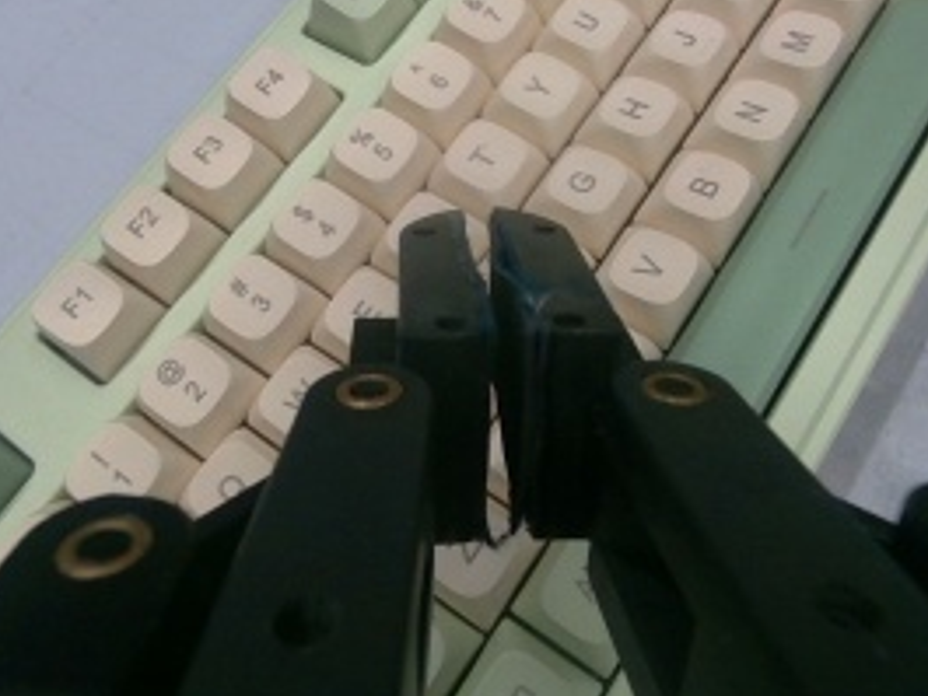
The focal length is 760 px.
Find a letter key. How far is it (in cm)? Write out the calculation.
Pixel: (572, 92)
Opposite edges: (505, 77), (576, 121)
Span in the image = √((576 − 505)² + (121 − 77)²) = 84 px
True span ≈ 1.7 cm
Depth = focal length × true span / span in the image = 760 × 1.7 / 84 = 15.4 cm
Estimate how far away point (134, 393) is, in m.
0.141
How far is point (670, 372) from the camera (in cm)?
8.1
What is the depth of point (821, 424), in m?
0.125
